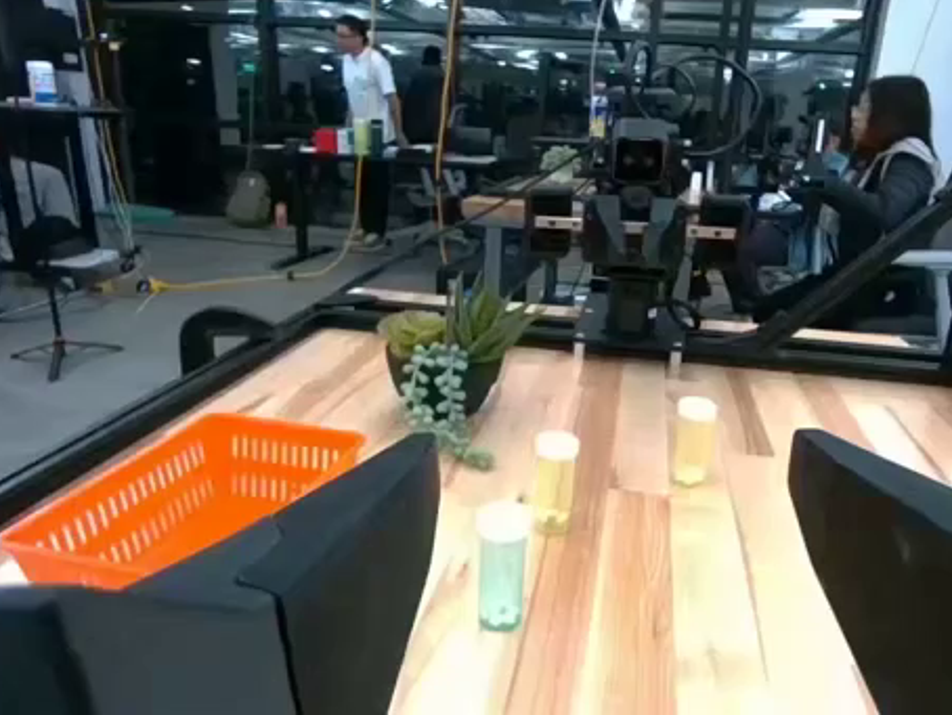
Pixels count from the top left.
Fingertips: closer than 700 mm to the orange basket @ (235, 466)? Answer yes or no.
yes
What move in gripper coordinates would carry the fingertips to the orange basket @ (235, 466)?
left 218 mm, down 165 mm and forward 281 mm
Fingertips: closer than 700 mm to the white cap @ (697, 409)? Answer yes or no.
yes
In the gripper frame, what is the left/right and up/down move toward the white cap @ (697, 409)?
right 93 mm and down 169 mm
